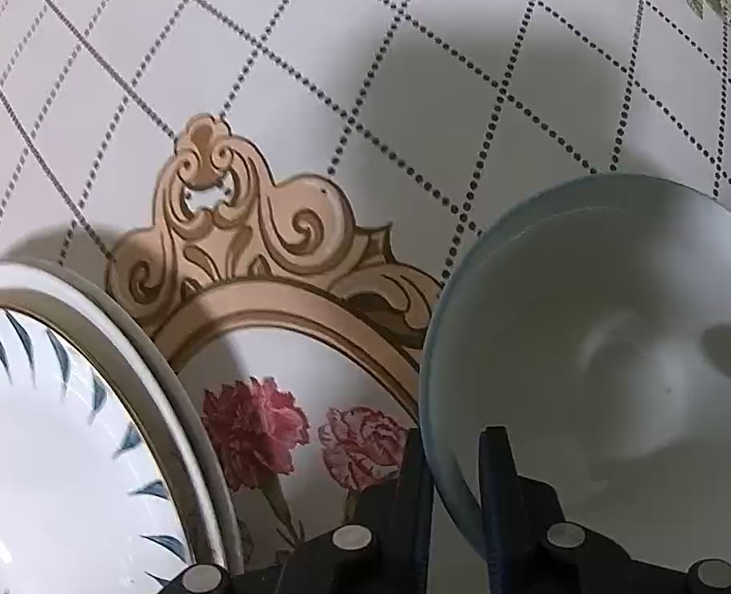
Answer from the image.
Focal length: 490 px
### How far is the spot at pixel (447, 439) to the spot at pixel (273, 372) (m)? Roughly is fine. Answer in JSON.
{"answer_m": 0.10}

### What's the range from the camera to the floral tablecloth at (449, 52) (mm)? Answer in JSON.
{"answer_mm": 198}

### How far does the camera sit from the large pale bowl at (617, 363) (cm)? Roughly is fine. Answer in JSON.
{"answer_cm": 14}

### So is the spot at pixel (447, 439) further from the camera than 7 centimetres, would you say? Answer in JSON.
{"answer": true}

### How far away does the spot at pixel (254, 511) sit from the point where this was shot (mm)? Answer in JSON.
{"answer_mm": 183}

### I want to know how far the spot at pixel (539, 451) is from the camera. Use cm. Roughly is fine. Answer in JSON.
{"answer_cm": 14}

